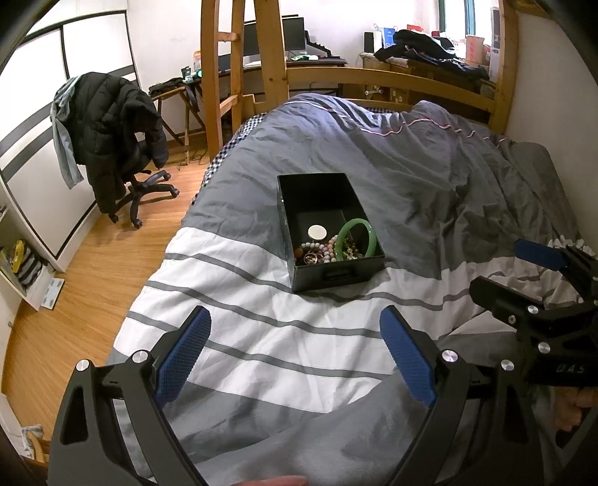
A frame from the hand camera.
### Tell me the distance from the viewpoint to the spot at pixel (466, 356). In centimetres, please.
17.5 cm

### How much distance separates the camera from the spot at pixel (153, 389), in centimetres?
6.2 cm

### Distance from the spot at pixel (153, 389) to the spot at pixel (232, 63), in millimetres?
980 mm

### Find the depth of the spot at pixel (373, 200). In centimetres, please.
40.6 cm

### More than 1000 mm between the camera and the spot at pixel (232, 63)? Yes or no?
no

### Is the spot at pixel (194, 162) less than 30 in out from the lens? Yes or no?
no

